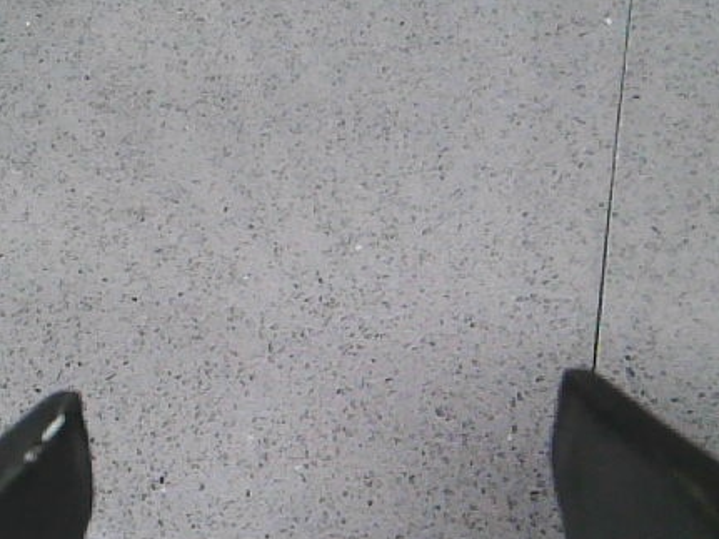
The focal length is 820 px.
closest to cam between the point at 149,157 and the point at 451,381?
The point at 451,381
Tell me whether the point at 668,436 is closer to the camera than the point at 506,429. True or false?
True
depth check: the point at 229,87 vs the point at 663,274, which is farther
The point at 229,87
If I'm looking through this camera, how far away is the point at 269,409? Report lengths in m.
Approx. 0.351 m
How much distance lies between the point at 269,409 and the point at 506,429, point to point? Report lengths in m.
Approx. 0.098 m
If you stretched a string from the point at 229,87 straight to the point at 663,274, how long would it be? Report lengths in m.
Approx. 0.225 m
